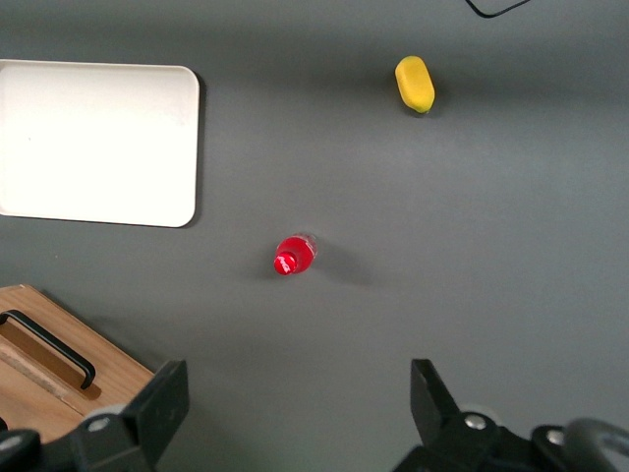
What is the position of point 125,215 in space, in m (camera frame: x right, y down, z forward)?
(-0.340, -0.036, 0.661)

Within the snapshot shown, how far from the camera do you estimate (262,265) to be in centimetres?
65.5

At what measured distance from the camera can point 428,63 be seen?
611 mm

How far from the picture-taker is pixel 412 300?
2.111ft

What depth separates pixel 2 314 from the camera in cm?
55.9

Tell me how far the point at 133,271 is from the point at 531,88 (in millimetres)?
740

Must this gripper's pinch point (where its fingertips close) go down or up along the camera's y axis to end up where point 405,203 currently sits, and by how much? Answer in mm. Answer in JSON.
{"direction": "up", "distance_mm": 109}

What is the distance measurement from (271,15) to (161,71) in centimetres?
20.7

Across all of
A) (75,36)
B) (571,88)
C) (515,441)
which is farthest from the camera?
(75,36)

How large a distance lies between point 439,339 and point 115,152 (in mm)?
646

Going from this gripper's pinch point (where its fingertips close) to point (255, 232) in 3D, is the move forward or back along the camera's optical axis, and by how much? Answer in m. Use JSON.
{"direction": "forward", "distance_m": 0.496}

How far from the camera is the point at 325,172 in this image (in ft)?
2.084

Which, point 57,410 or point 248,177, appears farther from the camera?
point 248,177

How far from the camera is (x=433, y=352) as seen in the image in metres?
0.649

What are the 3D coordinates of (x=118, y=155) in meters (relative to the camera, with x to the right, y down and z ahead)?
(-0.349, -0.140, 0.653)

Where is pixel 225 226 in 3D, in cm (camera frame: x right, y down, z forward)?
(-16.1, -1.7, 65.3)

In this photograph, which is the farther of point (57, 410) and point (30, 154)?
point (30, 154)

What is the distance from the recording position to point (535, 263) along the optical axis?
24.61 inches

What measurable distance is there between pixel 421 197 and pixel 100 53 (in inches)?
23.50

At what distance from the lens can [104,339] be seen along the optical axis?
679 mm

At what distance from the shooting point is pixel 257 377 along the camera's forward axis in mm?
673

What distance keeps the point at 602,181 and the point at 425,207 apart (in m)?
0.288

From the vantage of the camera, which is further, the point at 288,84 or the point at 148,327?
the point at 148,327

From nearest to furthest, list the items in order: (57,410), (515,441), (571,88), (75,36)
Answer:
(515,441) < (57,410) < (571,88) < (75,36)

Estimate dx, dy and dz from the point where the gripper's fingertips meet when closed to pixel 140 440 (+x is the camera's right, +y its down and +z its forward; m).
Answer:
(-0.041, 0.005, -0.048)

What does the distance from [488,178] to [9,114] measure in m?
0.832

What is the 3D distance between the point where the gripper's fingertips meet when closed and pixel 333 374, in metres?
0.543
